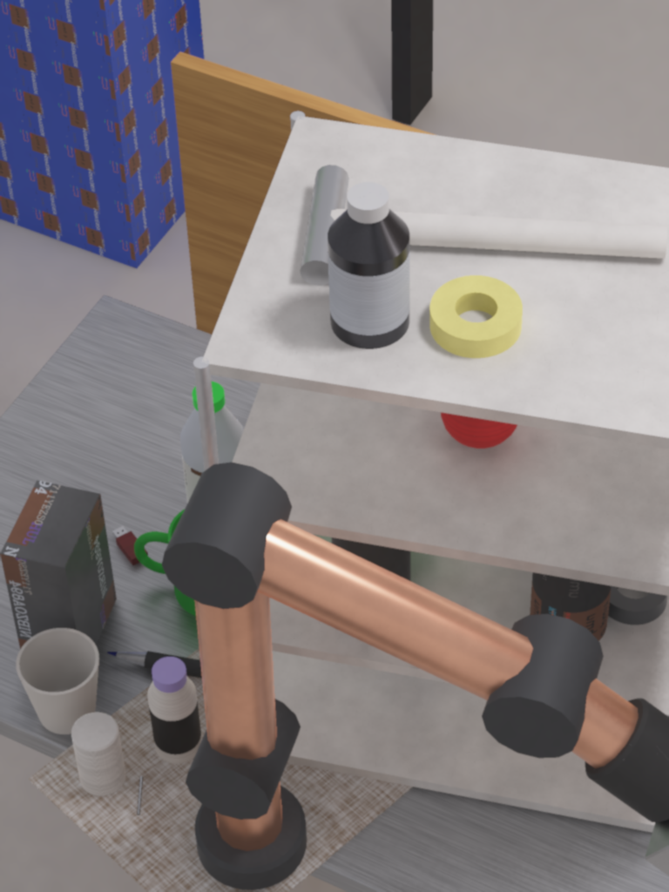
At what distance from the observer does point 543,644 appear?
1.711 meters

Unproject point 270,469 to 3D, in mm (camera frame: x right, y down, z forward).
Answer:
(-52, 19, 1852)

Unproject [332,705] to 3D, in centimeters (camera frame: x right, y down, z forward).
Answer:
(-0.2, 23.9, 210.3)

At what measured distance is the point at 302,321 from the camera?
1.727 metres

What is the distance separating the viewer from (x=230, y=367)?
5.569 ft

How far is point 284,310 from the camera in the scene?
173.6cm

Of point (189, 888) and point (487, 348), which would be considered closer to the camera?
point (487, 348)

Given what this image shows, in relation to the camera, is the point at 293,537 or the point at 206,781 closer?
the point at 293,537

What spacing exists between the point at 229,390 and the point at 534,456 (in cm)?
60.5

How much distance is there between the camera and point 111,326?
2.459 metres

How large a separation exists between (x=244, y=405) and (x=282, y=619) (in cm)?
46.1

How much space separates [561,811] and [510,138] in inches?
78.60

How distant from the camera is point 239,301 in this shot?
1.743 meters

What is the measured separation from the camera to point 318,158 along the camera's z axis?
185.2cm

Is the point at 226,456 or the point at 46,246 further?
the point at 46,246

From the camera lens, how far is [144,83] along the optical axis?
3443 millimetres

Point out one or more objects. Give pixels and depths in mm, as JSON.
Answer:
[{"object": "plug", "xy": [126, 543], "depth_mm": 2243}, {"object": "hammer", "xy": [476, 231], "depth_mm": 1757}]

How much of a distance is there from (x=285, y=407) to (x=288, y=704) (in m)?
0.341
